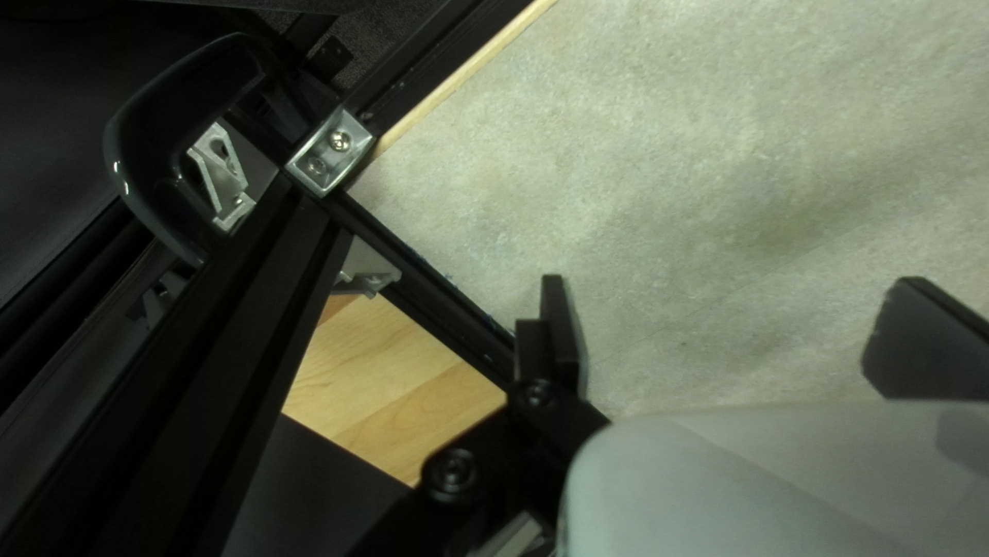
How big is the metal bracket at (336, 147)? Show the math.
Real size ≈ 3.4 cm
Endpoints: (303, 182), (360, 122)
Size in pixels = √((360 − 303)² + (182 − 122)²) = 83 px
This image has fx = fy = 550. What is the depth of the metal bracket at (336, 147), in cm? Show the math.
Depth = focal length × real size / size in pixels = 550 × 3.4 / 83 = 22.5 cm
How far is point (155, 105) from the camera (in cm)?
24.3
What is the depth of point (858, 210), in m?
0.253
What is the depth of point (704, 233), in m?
0.262
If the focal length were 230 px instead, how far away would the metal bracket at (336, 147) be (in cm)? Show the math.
Depth = focal length × real size / size in pixels = 230 × 3.4 / 83 = 9.4 cm
